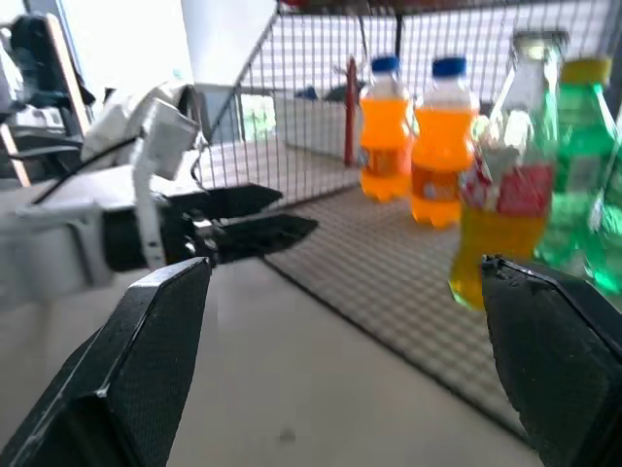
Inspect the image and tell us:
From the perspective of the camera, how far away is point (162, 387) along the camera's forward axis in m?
0.071

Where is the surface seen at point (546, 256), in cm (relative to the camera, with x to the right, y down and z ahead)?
(20.3, 2.1, 32.2)

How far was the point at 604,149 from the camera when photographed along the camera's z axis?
27.1 cm

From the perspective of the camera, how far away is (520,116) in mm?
232

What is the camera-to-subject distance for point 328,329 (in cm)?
26.6

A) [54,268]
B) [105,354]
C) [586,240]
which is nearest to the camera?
[105,354]

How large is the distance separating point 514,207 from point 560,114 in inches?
3.72

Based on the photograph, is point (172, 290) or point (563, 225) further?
point (563, 225)

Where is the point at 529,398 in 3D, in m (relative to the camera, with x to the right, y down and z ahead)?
(0.045, 0.034, 0.076)

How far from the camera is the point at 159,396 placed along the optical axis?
0.229 feet

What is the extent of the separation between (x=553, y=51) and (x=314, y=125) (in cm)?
47.0

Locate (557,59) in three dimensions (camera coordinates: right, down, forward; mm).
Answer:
(146, -99, 220)

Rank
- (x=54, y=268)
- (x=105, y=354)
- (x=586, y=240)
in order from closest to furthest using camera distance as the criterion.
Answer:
1. (x=105, y=354)
2. (x=54, y=268)
3. (x=586, y=240)

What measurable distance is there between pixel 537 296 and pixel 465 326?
0.202 m

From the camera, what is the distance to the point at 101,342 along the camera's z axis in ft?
0.210

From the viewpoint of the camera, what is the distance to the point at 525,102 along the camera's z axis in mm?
230

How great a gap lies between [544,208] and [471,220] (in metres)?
0.044

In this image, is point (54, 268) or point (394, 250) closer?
point (54, 268)

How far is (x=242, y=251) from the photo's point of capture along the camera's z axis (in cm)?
27.8

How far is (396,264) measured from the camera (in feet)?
1.097

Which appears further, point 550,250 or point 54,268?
point 550,250

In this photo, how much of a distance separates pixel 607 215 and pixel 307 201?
0.949ft

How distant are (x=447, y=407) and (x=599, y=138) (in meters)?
0.217
